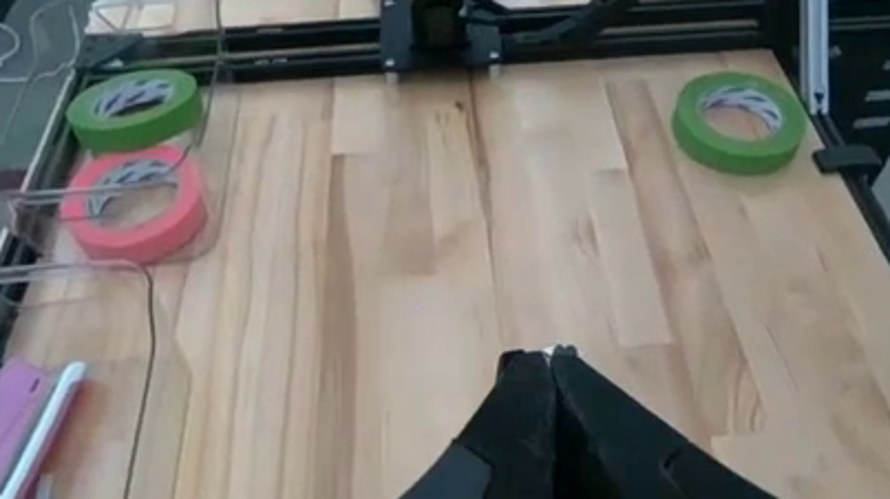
Q1. Give your best guess for how wide the green tape roll at (725, 91) is. Use mm.
A1. 118 millimetres

Q2. I need to know which of the red-pink tape roll at (140, 241) and the green tape roll at (725, 91) is farther from the camera.
A2. the green tape roll

